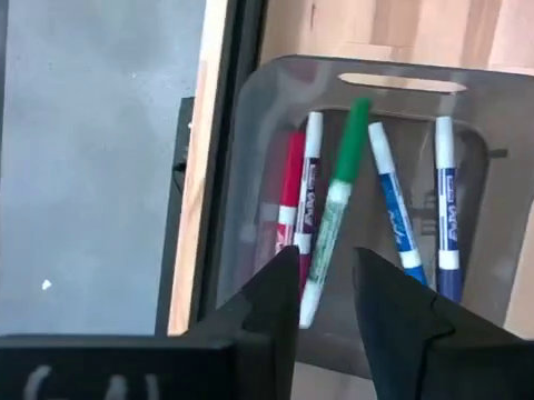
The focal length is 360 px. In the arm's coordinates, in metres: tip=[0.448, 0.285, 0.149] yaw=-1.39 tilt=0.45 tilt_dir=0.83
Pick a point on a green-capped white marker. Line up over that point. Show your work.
Green-capped white marker: pixel (333, 211)
Spot straight below the gripper: (369, 236)
Gap right in the picture ≈ -0.022 m
Gap up in the picture ≈ 0.015 m
Picture right, in the arm's axes = (cos(yaw), sin(yaw)) = (cos(-1.39), sin(-1.39)) = (0.180, -0.984)
Picture up, in the arm's axes = (-sin(yaw), cos(yaw)) = (0.984, 0.180)
Move = gap right * picture right + gap up * picture up = -0.022 * (0.180, -0.984) + 0.015 * (0.984, 0.180) = (0.011, 0.024) m
Target = tip + move = (0.448, 0.285) + (0.011, 0.024) = (0.459, 0.309) m
Distance to move = sqrt(0.011^2 + 0.024^2) = 0.026 m
Lined up to begin with (within 0.02 m)? 0.026 >= 0.02, so no
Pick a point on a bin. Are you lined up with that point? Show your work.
Bin: pixel (520, 111)
Spot straight below the gripper: (369, 236)
Gap right in the picture ≈ 0.083 m
Gap up in the picture ≈ 0.072 m
Picture right, in the arm's axes = (cos(yaw), sin(yaw)) = (cos(-1.39), sin(-1.39)) = (0.180, -0.984)
Picture up, in the arm's axes = (-sin(yaw), cos(yaw)) = (0.984, 0.180)
Move = gap right * picture right + gap up * picture up = 0.083 * (0.180, -0.984) + 0.072 * (0.984, 0.180) = (0.086, -0.069) m
Target = tip + move = (0.448, 0.285) + (0.086, -0.069) = (0.534, 0.216) m
Distance to move = sqrt(0.086^2 + (-0.069)^2) = 0.110 m
Lined up (within 0.02 m)? 0.110 >= 0.02, so no
